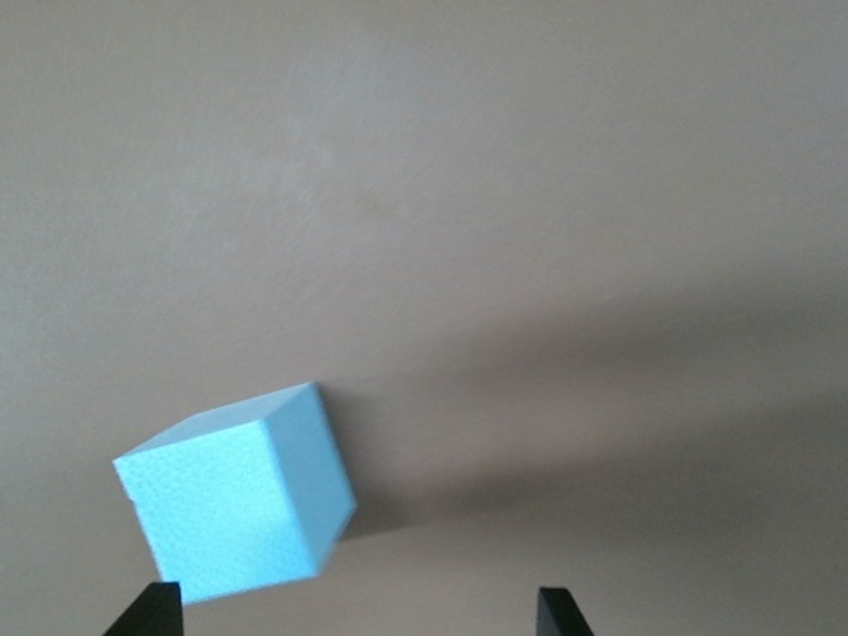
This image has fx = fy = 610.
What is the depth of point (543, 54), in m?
0.23
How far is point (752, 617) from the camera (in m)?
0.26
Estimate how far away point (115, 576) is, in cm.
30.0
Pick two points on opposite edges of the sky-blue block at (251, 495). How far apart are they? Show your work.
True size ≈ 8.2 cm
Opposite edges: (146, 531), (341, 466)
Apparent size = sqrt((341 - 146)^2 + (531 - 466)^2) = 206 px
